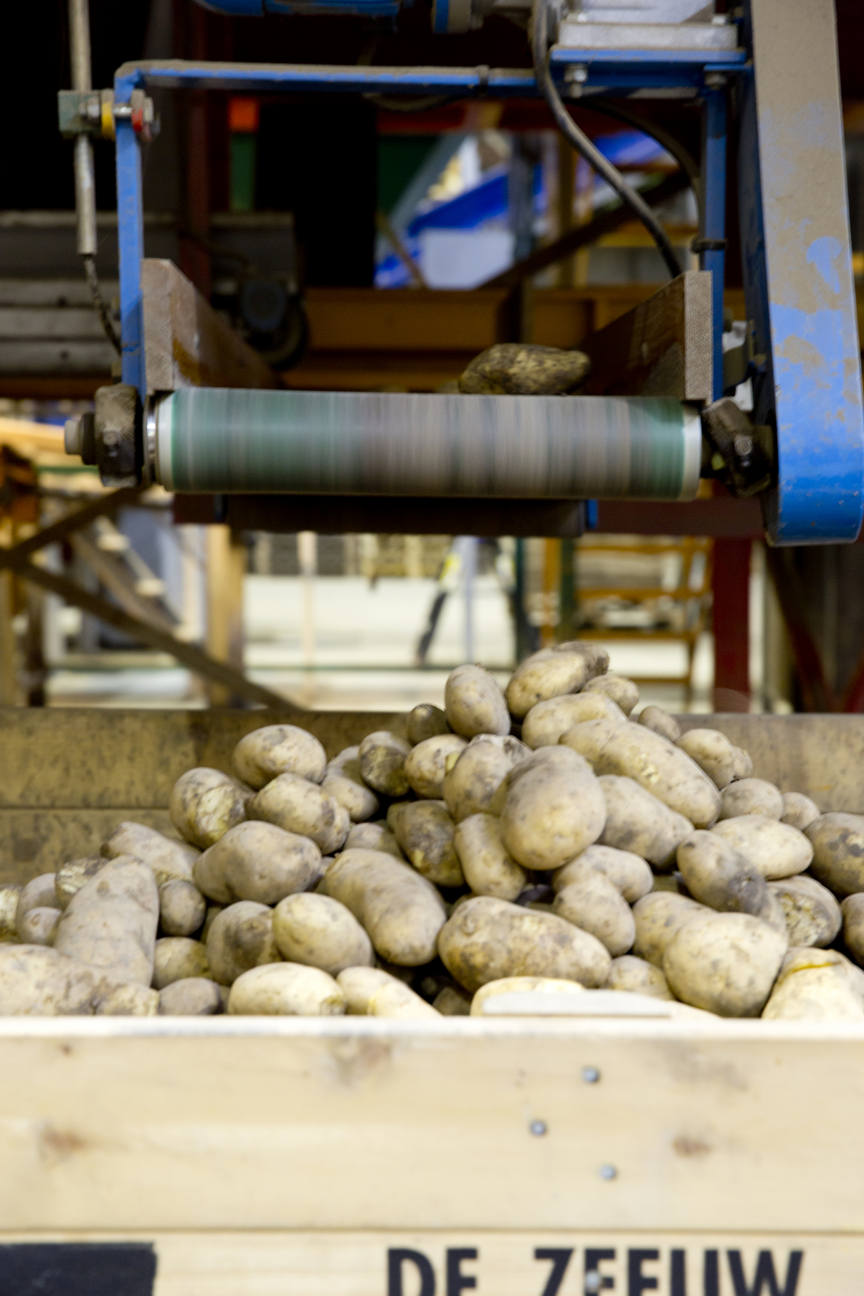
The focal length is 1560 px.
### Check which is bigger: the elongated potato at pixel (517, 945) or the dirty potato at pixel (277, 756).
The elongated potato.

### How far away from the viewer does the elongated potato at pixel (517, 945) sit?
The camera is 1.081 meters from the elongated potato at pixel (517, 945).

### distance from camera to the dirty potato at pixel (277, 756)?
I'd say 1.297 meters.

